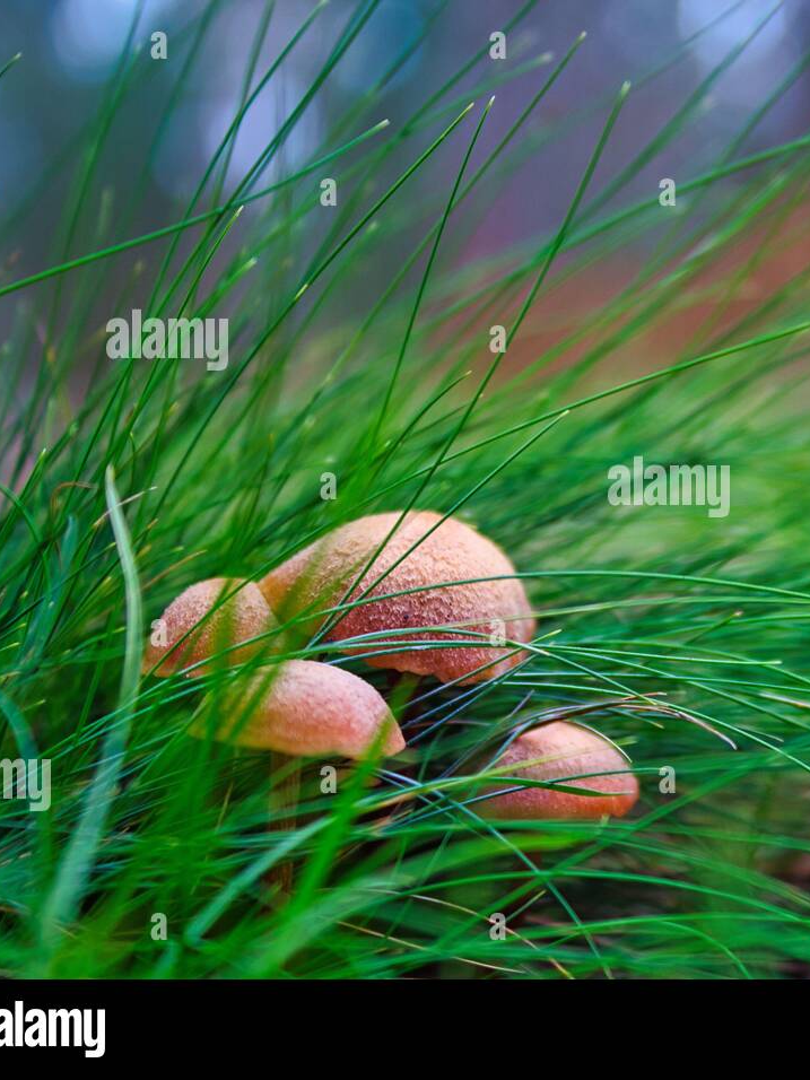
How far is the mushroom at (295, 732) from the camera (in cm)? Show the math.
Edge pixels: (271, 824), (403, 734)
Real size ≈ 1.8 cm
Size in pixels = √((403 − 271)² + (824 − 734)²) = 160 px
Focal length ≈ 2360 px
Distance = focal length × real size / size in pixels = 2360 × 1.8 / 160 = 26.6 cm
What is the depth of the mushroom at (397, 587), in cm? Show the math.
Edge pixels: (269, 573), (524, 658)
Real size ≈ 3.3 cm
Size in pixels = √((524 − 269)² + (658 − 573)²) = 269 px
Distance = focal length × real size / size in pixels = 2360 × 3.3 / 269 = 29.0 cm
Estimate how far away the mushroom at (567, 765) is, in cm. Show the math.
Edge pixels: (477, 802), (637, 801)
Real size ≈ 1.9 cm
Size in pixels = √((637 − 477)² + (802 − 801)²) = 160 px
Distance = focal length × real size / size in pixels = 2360 × 1.9 / 160 = 28.0 cm
